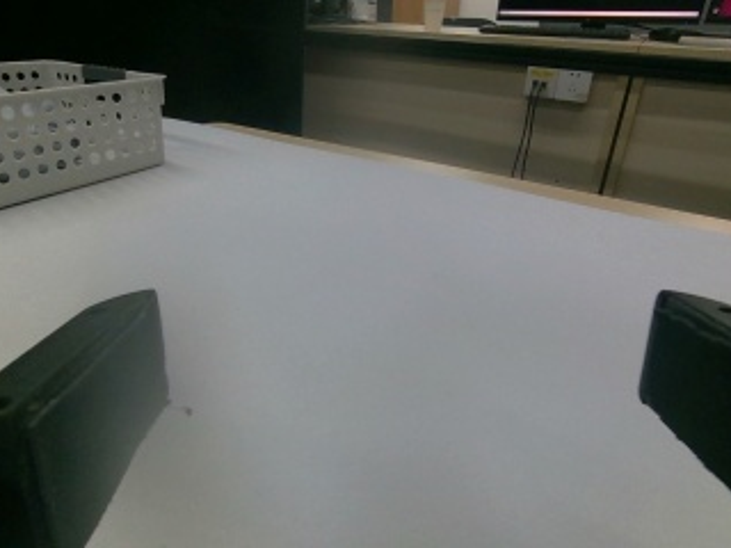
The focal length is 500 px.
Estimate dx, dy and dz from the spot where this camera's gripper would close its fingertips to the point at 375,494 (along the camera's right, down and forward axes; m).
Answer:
(-0.004, 0.067, 0.057)

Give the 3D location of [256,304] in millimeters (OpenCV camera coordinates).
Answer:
(-59, 17, 270)

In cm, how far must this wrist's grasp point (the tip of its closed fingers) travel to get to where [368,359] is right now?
12.4

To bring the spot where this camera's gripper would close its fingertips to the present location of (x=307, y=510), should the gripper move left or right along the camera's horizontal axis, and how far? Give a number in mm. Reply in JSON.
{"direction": "left", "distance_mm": 26}

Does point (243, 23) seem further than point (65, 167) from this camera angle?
Yes

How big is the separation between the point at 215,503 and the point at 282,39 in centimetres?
136.7

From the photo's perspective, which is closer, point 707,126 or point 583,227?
point 583,227

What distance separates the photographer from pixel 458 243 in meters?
0.35

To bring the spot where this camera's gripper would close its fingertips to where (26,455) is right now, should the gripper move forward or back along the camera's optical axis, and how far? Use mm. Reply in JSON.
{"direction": "back", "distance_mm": 60}

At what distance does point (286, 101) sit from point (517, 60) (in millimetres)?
650

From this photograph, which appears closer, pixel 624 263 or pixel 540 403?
pixel 540 403

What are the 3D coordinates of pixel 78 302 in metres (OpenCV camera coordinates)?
(-0.157, 0.016, 0.267)

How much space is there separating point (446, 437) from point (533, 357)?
2.78 inches

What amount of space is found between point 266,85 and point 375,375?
1247mm

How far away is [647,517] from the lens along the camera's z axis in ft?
0.54

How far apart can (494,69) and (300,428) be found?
1429 mm

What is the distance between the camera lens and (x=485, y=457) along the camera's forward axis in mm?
184

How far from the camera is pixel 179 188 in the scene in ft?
1.40

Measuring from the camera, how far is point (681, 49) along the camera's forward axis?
1160mm

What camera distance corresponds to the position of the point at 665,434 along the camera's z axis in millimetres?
196

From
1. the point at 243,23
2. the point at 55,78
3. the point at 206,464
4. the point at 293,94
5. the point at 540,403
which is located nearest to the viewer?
the point at 206,464

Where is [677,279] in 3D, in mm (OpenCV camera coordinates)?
(195, 4, 312)

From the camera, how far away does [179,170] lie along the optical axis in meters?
0.47

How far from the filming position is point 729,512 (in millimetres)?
167

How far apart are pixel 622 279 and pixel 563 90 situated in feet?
3.93

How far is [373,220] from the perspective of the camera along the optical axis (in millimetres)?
379

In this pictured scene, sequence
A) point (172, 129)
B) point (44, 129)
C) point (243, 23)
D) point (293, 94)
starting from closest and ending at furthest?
1. point (44, 129)
2. point (172, 129)
3. point (243, 23)
4. point (293, 94)
